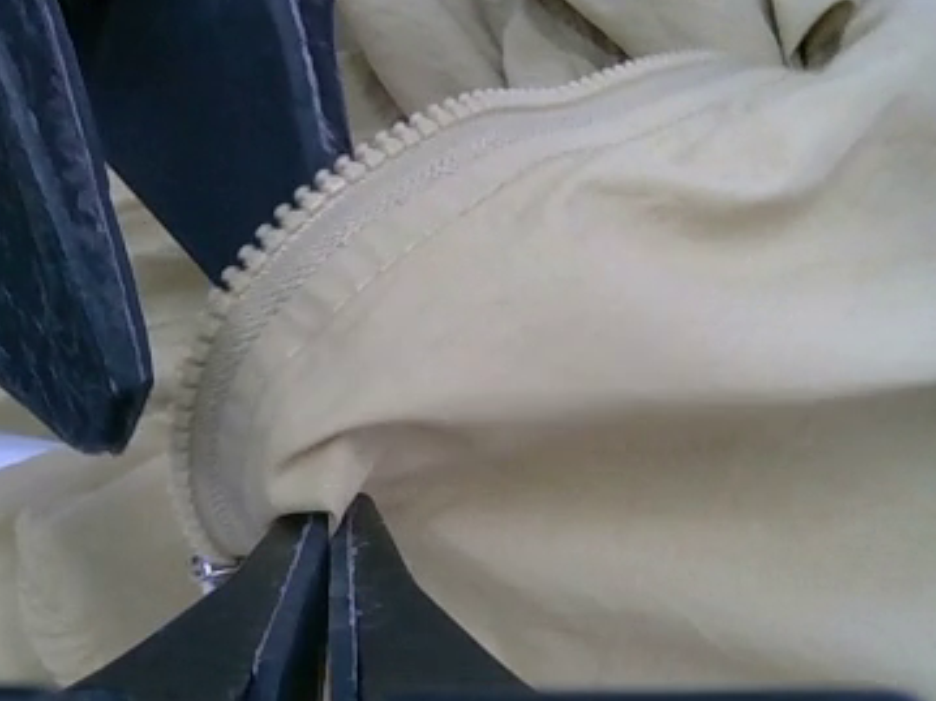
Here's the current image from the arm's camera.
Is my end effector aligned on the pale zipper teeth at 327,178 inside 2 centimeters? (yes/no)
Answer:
no
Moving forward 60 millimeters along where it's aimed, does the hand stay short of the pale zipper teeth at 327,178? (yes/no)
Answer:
no
